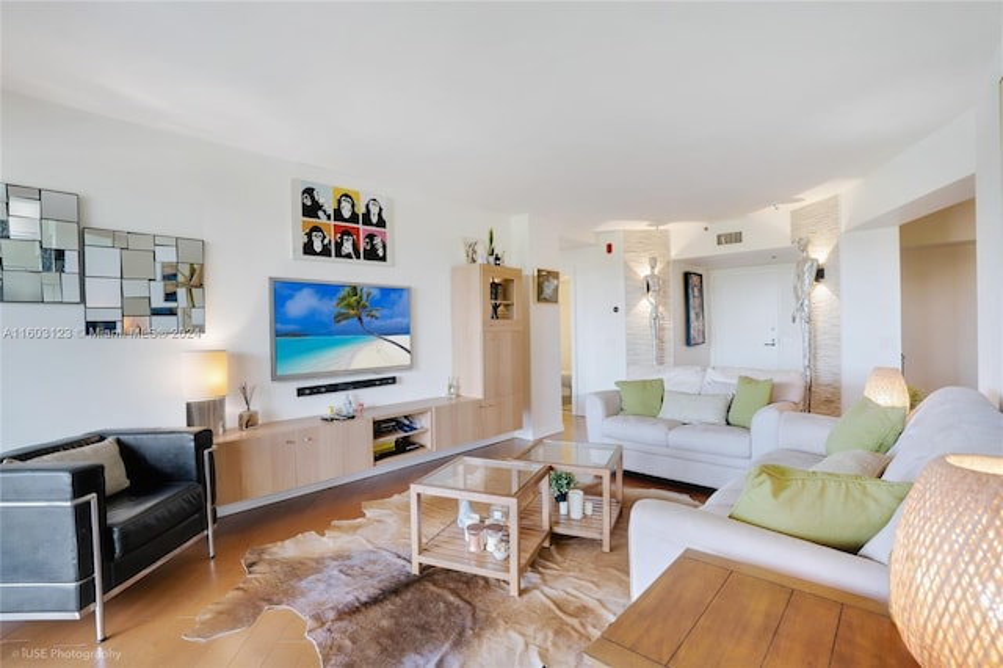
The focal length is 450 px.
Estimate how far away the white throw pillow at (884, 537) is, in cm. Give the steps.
Opposite edges: (903, 501), (881, 563)
Actual size ≈ 16.8 cm
Size in the image = √((903 − 881)² + (563 − 501)²) = 66 px
Distance from the camera = focal length × actual size / size in the image = 450 × 16.8 / 66 = 114.5 cm
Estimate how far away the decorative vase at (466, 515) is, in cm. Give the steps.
Opposite edges: (464, 499), (464, 530)
Actual size ≈ 16.9 cm
Size in the image = 530 − 499 = 31 px
Distance from the camera = focal length × actual size / size in the image = 450 × 16.9 / 31 = 245.3 cm
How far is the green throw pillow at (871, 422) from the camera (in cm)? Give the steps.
Opposite edges: (833, 426), (904, 426)
Actual size ≈ 35.1 cm
Size in the image = 904 − 833 = 71 px
Distance from the camera = focal length × actual size / size in the image = 450 × 35.1 / 71 = 222.5 cm
